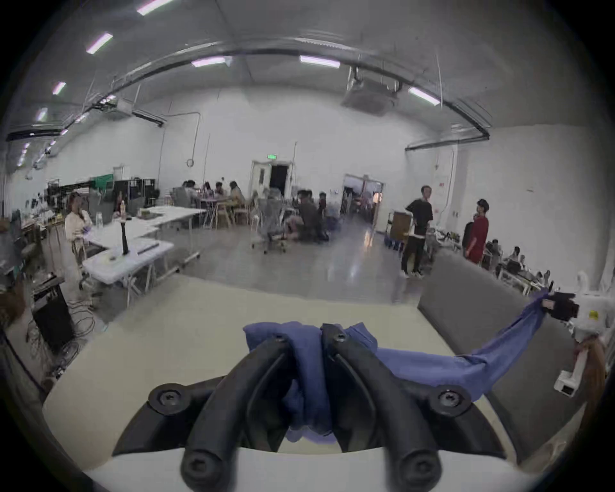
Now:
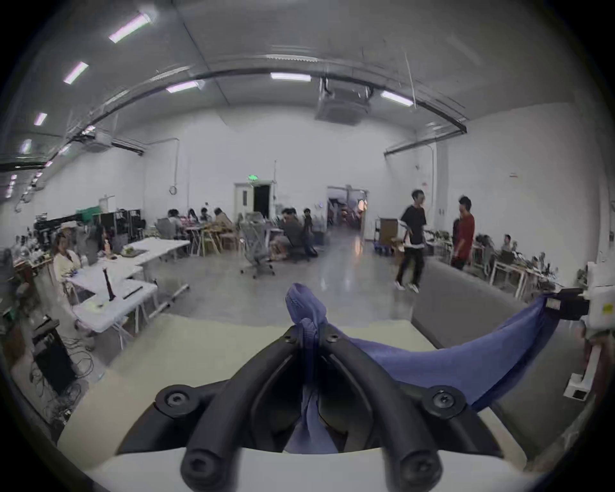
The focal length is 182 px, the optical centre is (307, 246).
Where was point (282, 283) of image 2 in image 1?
[292, 261]
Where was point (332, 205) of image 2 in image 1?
[347, 194]
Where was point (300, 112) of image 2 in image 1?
[325, 98]
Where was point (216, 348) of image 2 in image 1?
[229, 309]
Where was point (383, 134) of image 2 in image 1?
[407, 129]
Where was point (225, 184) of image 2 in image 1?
[243, 161]
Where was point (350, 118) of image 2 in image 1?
[376, 109]
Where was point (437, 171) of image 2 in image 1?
[455, 174]
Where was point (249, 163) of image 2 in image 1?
[269, 142]
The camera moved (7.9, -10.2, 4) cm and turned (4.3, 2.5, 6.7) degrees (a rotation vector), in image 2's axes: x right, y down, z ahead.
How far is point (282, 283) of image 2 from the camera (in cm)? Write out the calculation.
Same point in image 1: (292, 261)
Lens distortion: small
Corrected for the turn = (292, 261) rotated by (-4.3, -2.5, -6.7) degrees = (286, 277)
Disparity in y = 277 - 283 = -6 px, too small to triangulate
Depth by eye ≈ 303.1 cm
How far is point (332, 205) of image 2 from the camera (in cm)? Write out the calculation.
Same point in image 1: (347, 194)
Lens distortion: small
Corrected for the turn = (347, 194) rotated by (-4.3, -2.5, -6.7) degrees = (333, 205)
Disparity in x = 333 - 332 = 1 px, too small to triangulate
Depth by eye ≈ 695.3 cm
